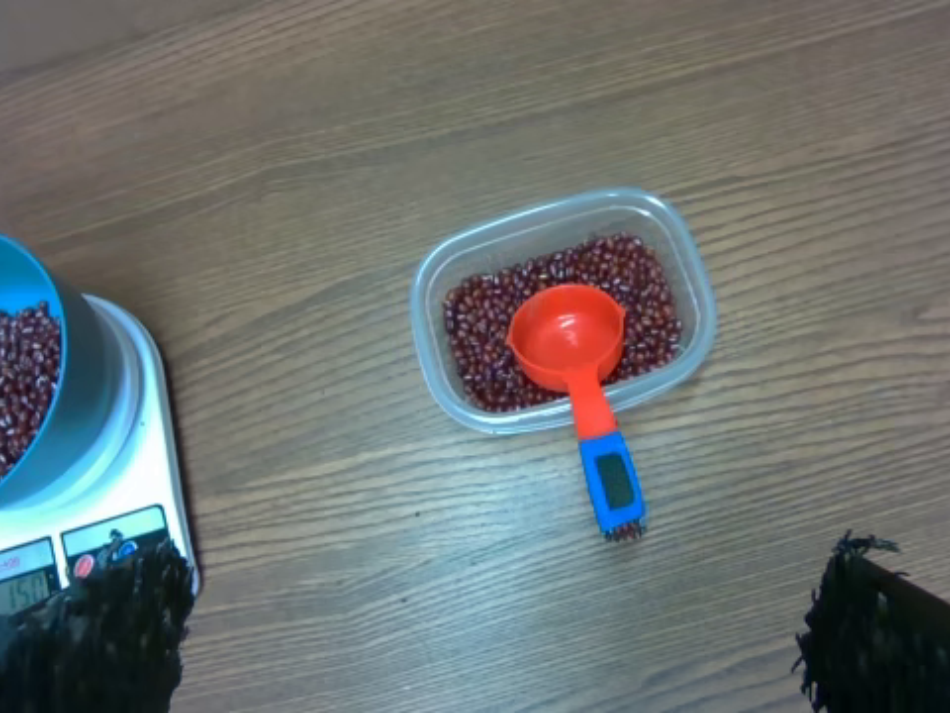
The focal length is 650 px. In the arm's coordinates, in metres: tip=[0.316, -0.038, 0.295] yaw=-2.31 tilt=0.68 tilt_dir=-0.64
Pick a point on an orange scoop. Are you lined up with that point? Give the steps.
Orange scoop: at (565, 337)
Going straight down, the gripper lands at: (549, 532)
Gap right in the picture ≈ 0.011 m
Gap up in the picture ≈ 0.113 m
Picture right, in the arm's axes = (cos(yaw), sin(yaw)) = (cos(-2.31), sin(-2.31)) = (-0.674, -0.739)
Picture up, in the arm's axes = (-sin(yaw), cos(yaw)) = (0.739, -0.674)
Move = gap right × picture right + gap up × picture up = 0.011 × (-0.674, -0.739) + 0.113 × (0.739, -0.674) = (0.076, -0.084) m
Target = tip + move = (0.316, -0.038) + (0.076, -0.084) = (0.392, -0.122) m
Length of the move = √(0.076² + (-0.084)²) = 0.113 m
Lined up (within 0.02 m)? 0.113 ≥ 0.02, so no
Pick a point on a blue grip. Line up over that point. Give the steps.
Blue grip: at (604, 452)
Going straight down, the gripper lands at: (549, 532)
Gap right in the picture ≈ 0.028 m
Gap up in the picture ≈ 0.039 m
Picture right, in the arm's axes = (cos(yaw), sin(yaw)) = (cos(-2.31), sin(-2.31)) = (-0.674, -0.739)
Picture up, in the arm's axes = (-sin(yaw), cos(yaw)) = (0.739, -0.674)
Move = gap right × picture right + gap up × picture up = 0.028 × (-0.674, -0.739) + 0.039 × (0.739, -0.674) = (0.010, -0.047) m
Target = tip + move = (0.316, -0.038) + (0.010, -0.047) = (0.326, -0.085) m
Length of the move = √(0.010² + (-0.047)²) = 0.048 m
Lined up before the move (within 0.02 m)? 0.048 ≥ 0.02, so no
